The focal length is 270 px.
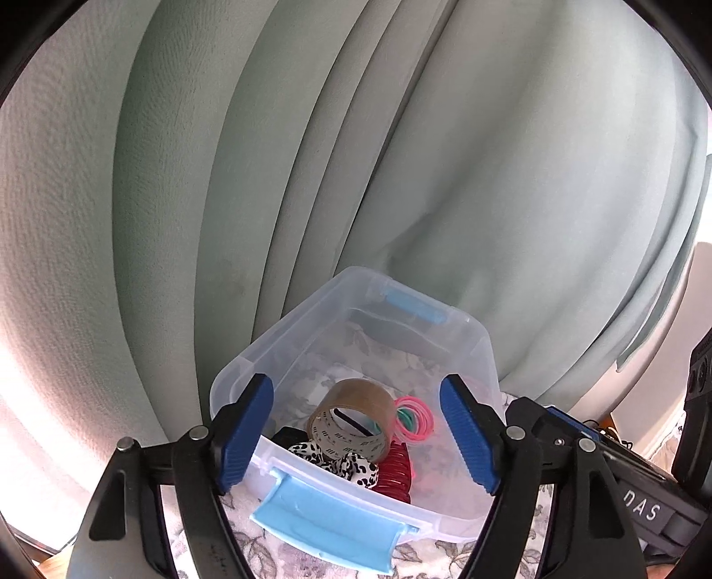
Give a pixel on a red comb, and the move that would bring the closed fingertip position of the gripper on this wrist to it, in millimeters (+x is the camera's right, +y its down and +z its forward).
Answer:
(395,470), offset (41, 127, 100)

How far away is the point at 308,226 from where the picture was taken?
337 millimetres

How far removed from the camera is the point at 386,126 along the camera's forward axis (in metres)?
0.285

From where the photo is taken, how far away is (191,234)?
0.119 m

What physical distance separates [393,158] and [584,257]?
338 millimetres

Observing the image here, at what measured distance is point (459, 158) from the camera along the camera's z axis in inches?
13.06

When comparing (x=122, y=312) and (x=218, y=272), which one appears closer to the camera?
(x=122, y=312)

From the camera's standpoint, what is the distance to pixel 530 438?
0.063 metres

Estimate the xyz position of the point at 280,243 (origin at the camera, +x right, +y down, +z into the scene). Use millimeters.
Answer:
(-86, -72, 307)

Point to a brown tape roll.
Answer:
(356, 421)

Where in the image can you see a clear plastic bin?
(483,352)

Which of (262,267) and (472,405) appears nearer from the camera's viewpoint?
(472,405)

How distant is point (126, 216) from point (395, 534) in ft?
0.689

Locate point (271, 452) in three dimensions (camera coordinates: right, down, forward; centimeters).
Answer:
(-4.2, 7.6, 12.1)

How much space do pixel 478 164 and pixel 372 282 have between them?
233 mm

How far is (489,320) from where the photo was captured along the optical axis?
42.1 centimetres

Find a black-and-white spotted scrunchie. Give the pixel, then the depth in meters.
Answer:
[352, 466], 0.188 meters

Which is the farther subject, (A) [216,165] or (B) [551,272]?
(B) [551,272]

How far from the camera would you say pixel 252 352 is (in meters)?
0.174

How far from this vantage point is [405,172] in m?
0.357

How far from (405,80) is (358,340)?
421mm
